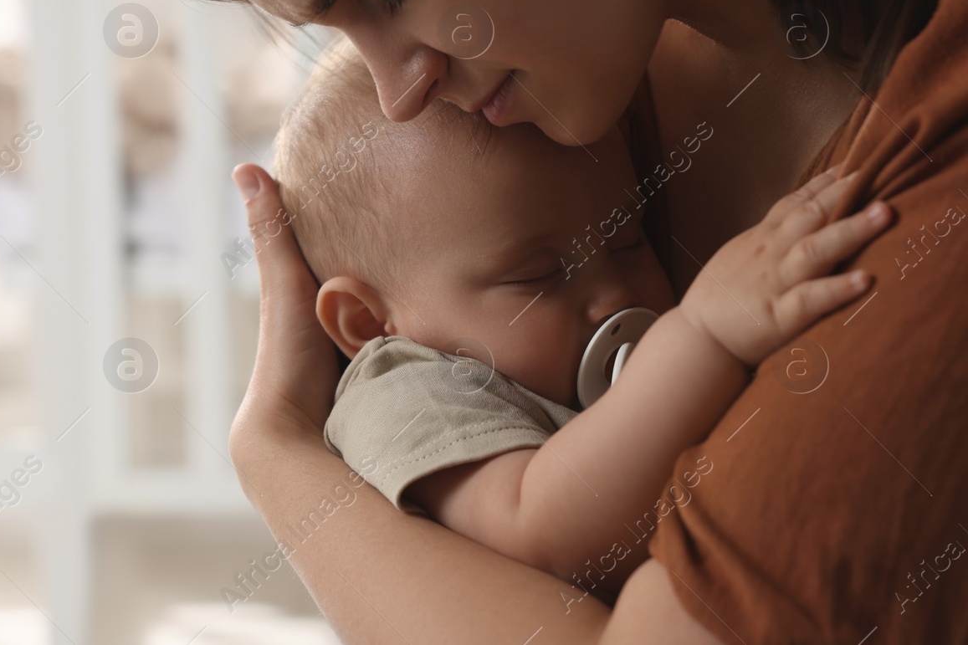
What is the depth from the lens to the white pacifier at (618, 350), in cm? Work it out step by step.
Edges: (647, 309), (581, 408)
Actual span parallel to the image plane ≈ 5.8 cm
Span in pixels = √((647 - 581)² + (408 - 309)²) = 119 px
Focal length ≈ 3270 px
Distance from the camera = focal length × actual span / span in pixels = 3270 × 5.8 / 119 = 159.4 cm
